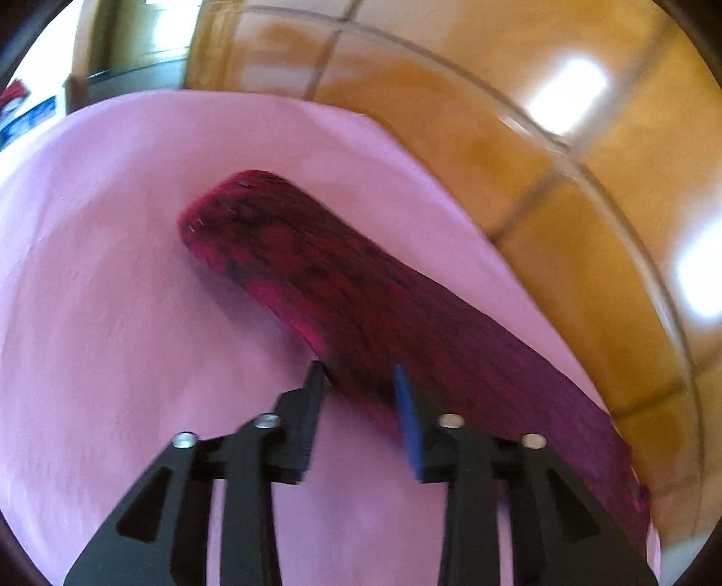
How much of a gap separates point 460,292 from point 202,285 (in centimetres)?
18.1

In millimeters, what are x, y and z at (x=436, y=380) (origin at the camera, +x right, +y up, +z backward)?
(37, -41, -131)

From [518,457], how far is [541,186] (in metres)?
0.348

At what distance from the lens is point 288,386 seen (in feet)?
0.396

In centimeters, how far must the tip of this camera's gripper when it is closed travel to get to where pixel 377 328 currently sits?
2.3

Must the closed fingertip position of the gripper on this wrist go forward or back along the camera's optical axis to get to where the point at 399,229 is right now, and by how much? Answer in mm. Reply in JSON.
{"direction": "forward", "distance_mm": 92}

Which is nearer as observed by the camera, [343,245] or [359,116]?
[343,245]

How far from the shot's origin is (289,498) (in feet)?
0.301

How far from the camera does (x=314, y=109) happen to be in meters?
0.308

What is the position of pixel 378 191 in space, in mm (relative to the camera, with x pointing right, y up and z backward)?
(16, 99, -242)

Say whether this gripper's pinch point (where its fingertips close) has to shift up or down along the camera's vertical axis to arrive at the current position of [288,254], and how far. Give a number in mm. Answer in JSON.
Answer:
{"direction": "up", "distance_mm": 57}

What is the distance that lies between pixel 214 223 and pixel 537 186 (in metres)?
0.360

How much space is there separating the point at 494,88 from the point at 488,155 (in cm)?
9.9

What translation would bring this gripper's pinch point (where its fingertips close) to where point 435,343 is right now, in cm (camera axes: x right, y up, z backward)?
(4.0, 1.1, -1.3)

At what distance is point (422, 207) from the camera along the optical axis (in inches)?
10.26

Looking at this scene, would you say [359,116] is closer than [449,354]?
No

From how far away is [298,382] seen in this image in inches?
4.88

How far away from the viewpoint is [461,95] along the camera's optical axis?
28.2 cm

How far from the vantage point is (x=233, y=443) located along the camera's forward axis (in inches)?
2.39

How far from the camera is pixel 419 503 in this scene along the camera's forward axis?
4.28 inches

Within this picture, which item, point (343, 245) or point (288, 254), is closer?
point (288, 254)

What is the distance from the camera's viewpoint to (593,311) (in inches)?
11.68

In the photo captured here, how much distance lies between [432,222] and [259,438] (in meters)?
0.239

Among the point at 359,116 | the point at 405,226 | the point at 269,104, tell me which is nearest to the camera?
the point at 405,226

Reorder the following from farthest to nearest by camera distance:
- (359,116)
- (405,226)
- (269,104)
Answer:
(359,116) → (269,104) → (405,226)

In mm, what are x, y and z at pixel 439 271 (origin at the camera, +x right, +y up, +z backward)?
(62, 22, -213)

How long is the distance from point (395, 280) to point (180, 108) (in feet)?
1.018
